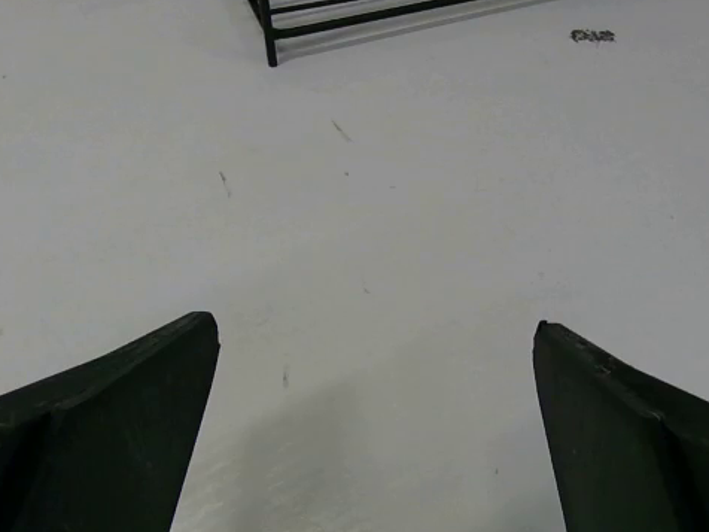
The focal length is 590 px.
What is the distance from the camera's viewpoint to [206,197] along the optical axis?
0.904ft

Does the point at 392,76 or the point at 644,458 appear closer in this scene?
the point at 644,458

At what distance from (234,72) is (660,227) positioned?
0.767 ft

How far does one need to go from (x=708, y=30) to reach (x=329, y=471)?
13.87 inches

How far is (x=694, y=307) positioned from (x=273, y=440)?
187mm

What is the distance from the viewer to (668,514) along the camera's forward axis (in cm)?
7.3

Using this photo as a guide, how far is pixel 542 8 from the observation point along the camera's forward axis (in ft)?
1.18

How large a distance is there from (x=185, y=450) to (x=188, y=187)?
0.553 feet

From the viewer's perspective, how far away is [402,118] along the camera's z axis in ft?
1.00

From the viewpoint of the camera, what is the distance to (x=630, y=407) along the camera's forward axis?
0.285 ft

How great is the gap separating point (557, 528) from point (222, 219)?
186 millimetres

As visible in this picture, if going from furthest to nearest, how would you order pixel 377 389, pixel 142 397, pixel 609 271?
pixel 609 271
pixel 377 389
pixel 142 397

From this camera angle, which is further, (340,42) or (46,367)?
(340,42)

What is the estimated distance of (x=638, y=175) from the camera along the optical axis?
0.941 ft

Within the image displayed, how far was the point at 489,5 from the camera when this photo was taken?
0.36 m

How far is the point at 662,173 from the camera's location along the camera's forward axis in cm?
28.8

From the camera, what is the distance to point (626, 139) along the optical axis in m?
0.30

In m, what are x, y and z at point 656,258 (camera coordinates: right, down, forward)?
(0.139, -0.003, 0.260)

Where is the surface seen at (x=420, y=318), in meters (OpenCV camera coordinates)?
(0.028, 0.022, 0.243)

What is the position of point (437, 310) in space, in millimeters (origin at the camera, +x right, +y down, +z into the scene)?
(35, 19, 245)

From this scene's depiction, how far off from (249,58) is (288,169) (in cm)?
8.4

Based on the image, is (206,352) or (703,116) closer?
(206,352)

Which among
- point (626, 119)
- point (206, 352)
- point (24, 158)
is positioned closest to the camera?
point (206, 352)
